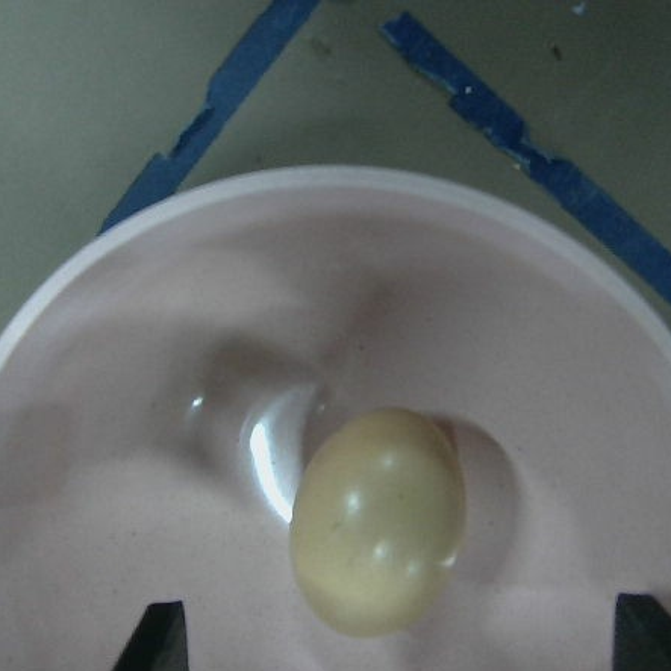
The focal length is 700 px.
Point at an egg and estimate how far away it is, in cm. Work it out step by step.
Pixel: (377, 508)
Edges: (377, 411), (377, 635)
Apparent span = 635 - 411 = 224 px
True span ~ 5.4 cm
Distance = focal length * true span / apparent span = 700 * 5.4 / 224 = 16.9 cm
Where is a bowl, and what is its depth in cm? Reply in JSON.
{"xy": [149, 409], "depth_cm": 17.4}
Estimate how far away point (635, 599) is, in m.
0.141
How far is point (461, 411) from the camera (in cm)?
18.5
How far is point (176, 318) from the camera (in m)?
0.160
